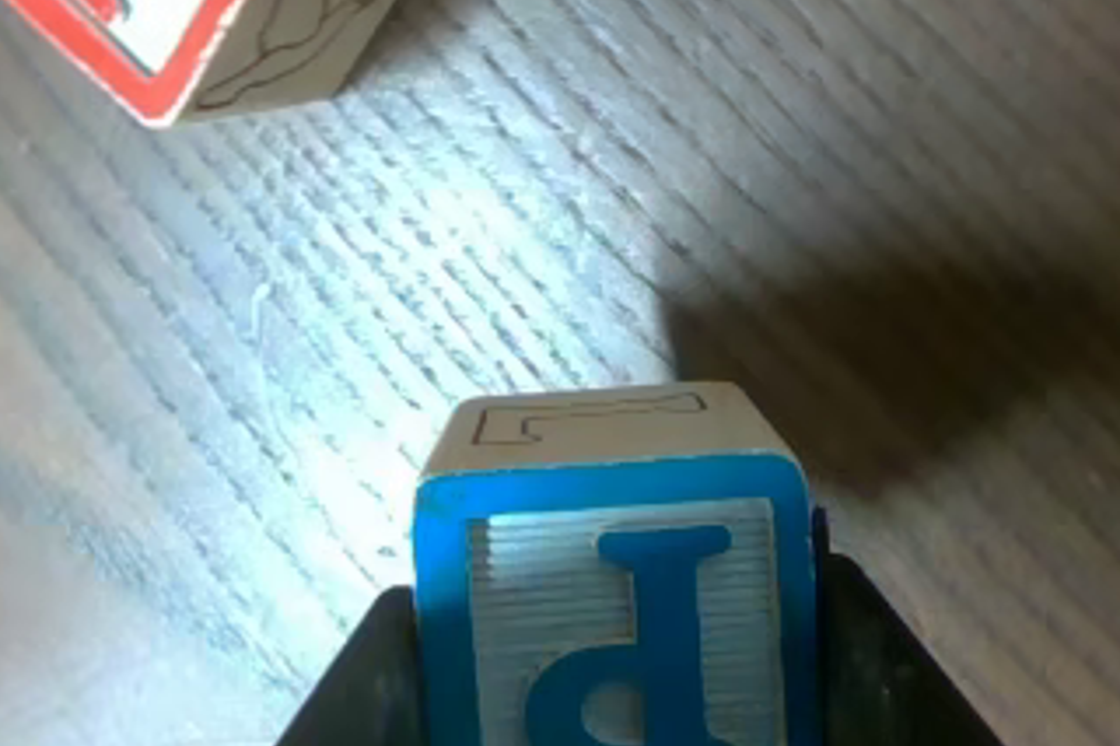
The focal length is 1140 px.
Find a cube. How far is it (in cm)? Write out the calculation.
Position in the image: (610, 516)
Edge pixels: (422, 635), (813, 603)
Span in pixels = √((813 − 422)² + (635 − 603)²) = 392 px
Actual span ≈ 2.9 cm
Distance from the camera = focal length × actual span ÷ span in pixels = 1140 × 2.9 ÷ 392 = 8.4 cm
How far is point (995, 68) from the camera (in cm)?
11.3
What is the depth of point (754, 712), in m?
0.084
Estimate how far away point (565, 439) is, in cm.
9.4
